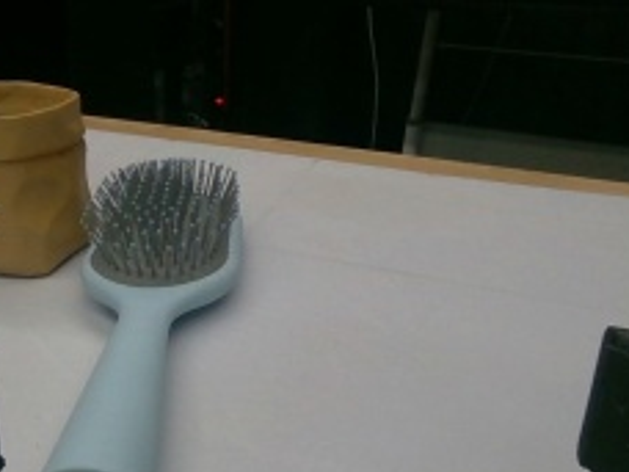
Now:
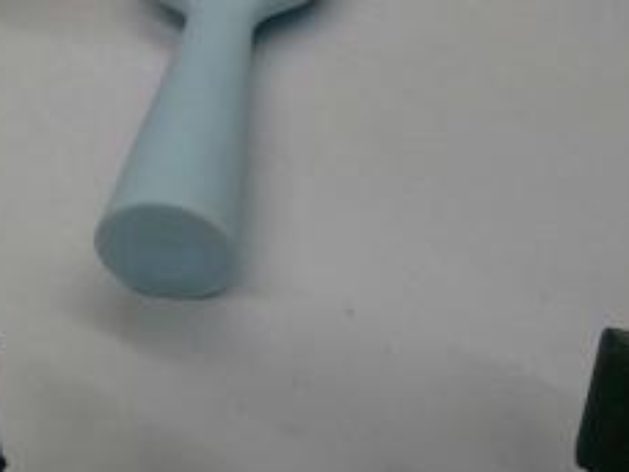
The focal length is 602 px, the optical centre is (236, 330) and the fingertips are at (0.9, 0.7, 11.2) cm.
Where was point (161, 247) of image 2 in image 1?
out of view
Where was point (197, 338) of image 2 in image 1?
out of view
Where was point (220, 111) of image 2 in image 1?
[139, 392]
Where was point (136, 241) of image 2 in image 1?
out of view
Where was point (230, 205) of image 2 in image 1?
[145, 469]
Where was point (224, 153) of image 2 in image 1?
[141, 425]
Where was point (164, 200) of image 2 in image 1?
[90, 465]
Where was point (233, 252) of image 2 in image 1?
out of view
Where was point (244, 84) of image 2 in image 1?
[160, 369]
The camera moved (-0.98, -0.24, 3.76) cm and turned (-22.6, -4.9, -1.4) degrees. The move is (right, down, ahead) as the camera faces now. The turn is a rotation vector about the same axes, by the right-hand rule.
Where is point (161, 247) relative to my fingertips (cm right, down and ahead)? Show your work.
Same point in image 1: out of view, so can't triangulate
Depth ≈ 12.8 cm
Right of the camera = (x − centre x) × depth ÷ focal length = (161 − 236) × 12.8 ÷ 602 = -1.6 cm
Down from the camera = (y − centre y) × depth ÷ focal length = (247 − 330) × 12.8 ÷ 602 = -1.8 cm
Offset = (right, down, depth) − fingertips = (-1.6, -1.8, 12.8) − (0.9, 0.7, 11.2) = (-2.5, -2.5, 1.6) cm
Is that point where the fingertips would close? no
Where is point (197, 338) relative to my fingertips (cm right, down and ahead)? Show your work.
Same point in image 1: out of view, so can't triangulate
Depth ≈ 13.5 cm
Right of the camera = (x − centre x) × depth ÷ focal length = (197 − 236) × 13.5 ÷ 602 = -0.9 cm
Down from the camera = (y − centre y) × depth ÷ focal length = (338 − 330) × 13.5 ÷ 602 = 0.2 cm
Offset = (right, down, depth) − fingertips = (-0.9, 0.2, 13.5) − (0.9, 0.7, 11.2) = (-1.8, -0.5, 2.3) cm
Is that point where the fingertips would close? no
